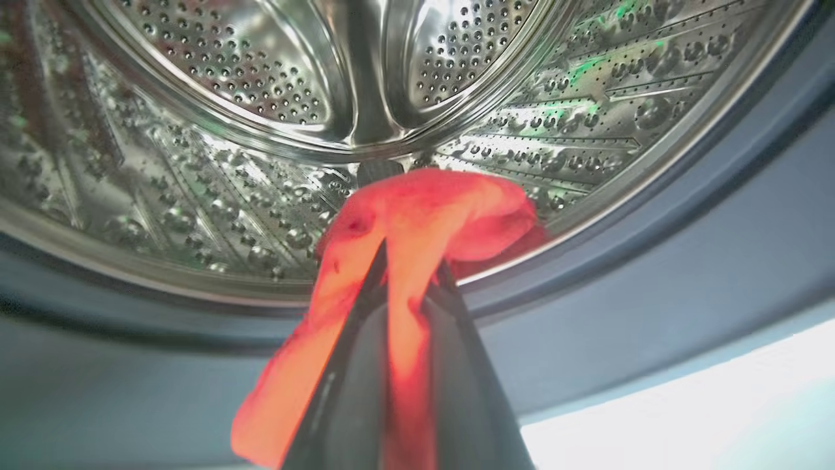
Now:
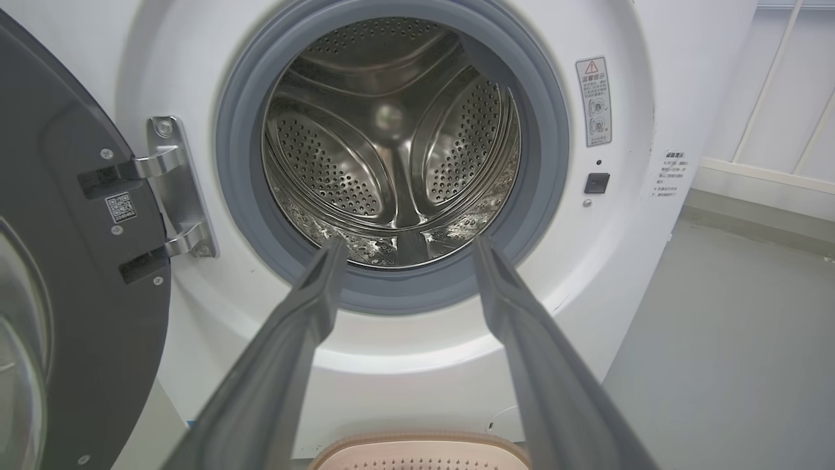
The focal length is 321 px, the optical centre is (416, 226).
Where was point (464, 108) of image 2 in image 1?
out of view
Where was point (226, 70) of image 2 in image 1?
out of view
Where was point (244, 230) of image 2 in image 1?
out of view
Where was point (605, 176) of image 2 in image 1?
out of view
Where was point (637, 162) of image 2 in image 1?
out of view
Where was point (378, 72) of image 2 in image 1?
out of view
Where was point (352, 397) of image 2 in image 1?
out of view
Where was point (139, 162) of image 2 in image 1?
out of view
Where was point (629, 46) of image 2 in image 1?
out of view
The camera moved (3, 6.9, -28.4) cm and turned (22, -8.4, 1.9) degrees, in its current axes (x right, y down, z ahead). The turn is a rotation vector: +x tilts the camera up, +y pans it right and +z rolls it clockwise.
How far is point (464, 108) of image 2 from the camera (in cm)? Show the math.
In image 1: out of view, so can't triangulate
Estimated depth ≈ 68.8 cm
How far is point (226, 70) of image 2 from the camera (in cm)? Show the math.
In image 1: out of view, so can't triangulate
Estimated depth ≈ 26.4 cm
